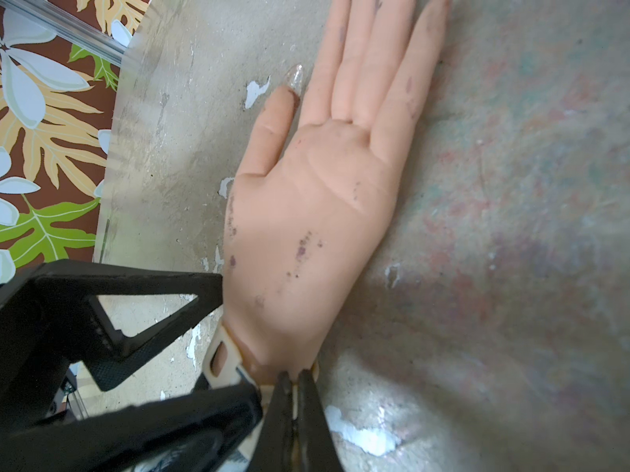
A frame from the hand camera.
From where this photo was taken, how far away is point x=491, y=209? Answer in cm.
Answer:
Approximately 10.0cm.
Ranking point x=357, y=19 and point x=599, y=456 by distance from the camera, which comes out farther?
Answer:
Point x=357, y=19.
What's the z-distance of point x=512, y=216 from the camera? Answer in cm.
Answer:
Approximately 9.6cm.
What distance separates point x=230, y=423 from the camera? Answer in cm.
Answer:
Approximately 7.8cm.
